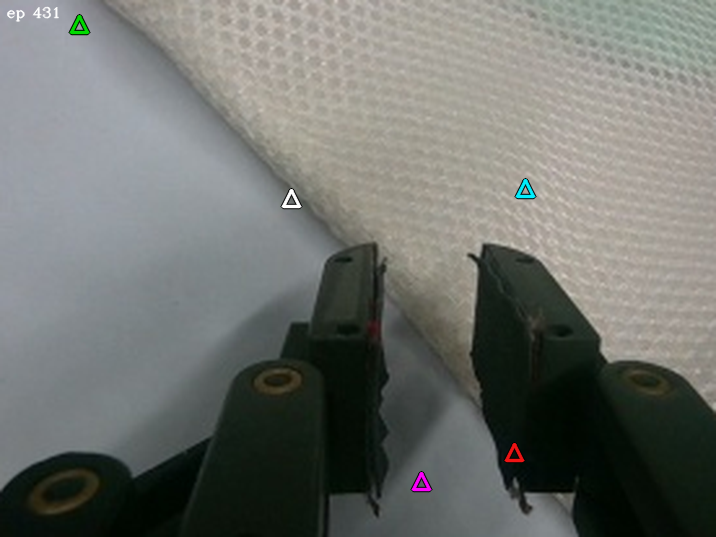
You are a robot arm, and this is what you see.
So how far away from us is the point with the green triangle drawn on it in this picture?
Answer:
Depth: 14.7 cm.
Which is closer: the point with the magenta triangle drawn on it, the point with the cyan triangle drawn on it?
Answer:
The nearer one is the point with the magenta triangle drawn on it.
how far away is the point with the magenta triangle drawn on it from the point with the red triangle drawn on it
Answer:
About 3.8 cm.
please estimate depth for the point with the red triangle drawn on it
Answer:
Depth: 7.8 cm.
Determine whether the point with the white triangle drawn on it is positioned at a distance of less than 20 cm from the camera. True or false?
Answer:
true
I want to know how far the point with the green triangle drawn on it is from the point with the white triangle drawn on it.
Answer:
About 7.5 cm, straight-line.
